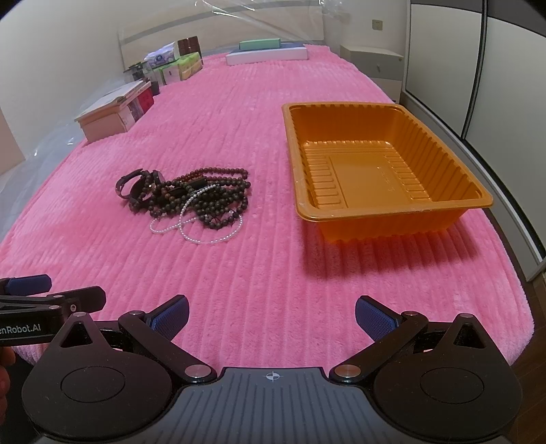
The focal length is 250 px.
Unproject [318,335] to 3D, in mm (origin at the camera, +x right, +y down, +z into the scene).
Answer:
(36, 83, 199)

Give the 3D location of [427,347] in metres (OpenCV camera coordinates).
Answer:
(0.055, 0.041, 0.074)

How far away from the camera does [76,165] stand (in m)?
0.496

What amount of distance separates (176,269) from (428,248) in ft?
0.908

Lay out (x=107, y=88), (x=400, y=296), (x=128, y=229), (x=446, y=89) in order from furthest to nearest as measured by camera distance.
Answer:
(x=107, y=88) > (x=446, y=89) > (x=128, y=229) > (x=400, y=296)

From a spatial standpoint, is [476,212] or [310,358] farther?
[476,212]

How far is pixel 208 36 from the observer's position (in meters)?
1.379

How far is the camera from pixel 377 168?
0.343 m

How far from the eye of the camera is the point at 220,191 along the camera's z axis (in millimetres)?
307

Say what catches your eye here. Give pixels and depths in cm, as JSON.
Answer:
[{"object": "orange tray", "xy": [385, 212], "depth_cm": 19.9}]

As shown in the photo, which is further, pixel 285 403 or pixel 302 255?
pixel 302 255

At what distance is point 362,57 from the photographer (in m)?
1.331

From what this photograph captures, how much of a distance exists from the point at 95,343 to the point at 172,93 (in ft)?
2.986

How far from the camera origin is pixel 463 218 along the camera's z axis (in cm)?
26.8

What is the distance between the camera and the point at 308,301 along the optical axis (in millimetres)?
221

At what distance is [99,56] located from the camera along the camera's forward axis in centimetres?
111.6

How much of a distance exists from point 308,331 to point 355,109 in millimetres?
346

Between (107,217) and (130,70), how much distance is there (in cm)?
71.8
